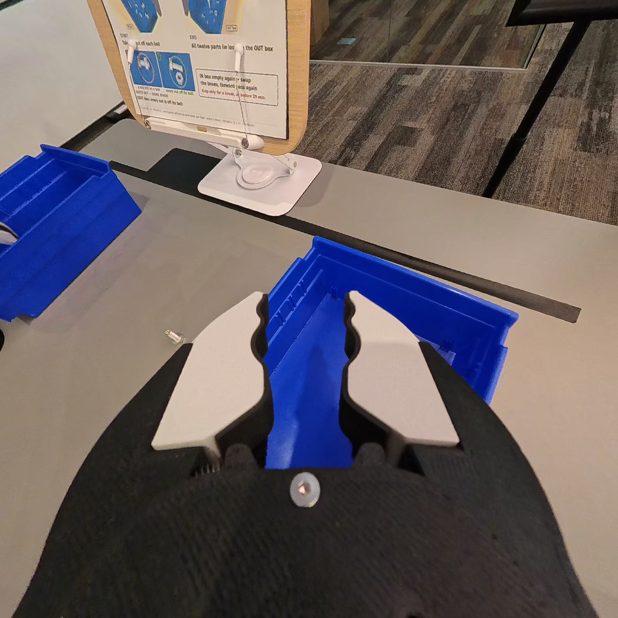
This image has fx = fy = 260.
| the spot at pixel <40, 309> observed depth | 0.44 meters |
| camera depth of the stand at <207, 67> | 0.32 meters |
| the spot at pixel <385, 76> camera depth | 2.07 meters |
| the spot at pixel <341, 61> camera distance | 2.32 meters |
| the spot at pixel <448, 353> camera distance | 0.32 meters |
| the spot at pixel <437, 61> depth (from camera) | 2.06 meters |
